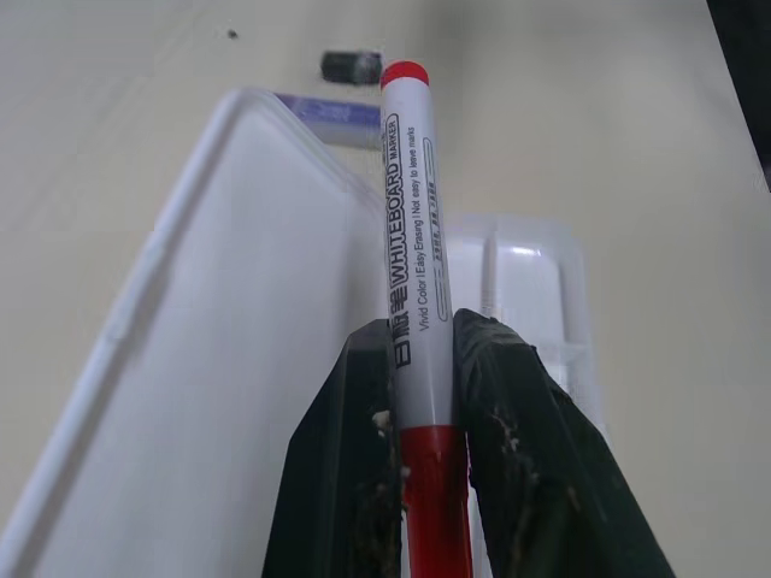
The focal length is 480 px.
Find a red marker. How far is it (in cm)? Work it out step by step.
Location: (416, 255)
Edges: (390, 323), (452, 317)
Apparent span = √((452 - 390)² + (323 - 317)²) = 62 px
Actual span ≈ 1.3 cm
Distance from the camera = focal length · actual span / apparent span = 480 · 1.3 / 62 = 10.1 cm
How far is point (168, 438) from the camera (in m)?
0.123
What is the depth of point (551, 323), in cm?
20.3
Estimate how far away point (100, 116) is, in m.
0.297
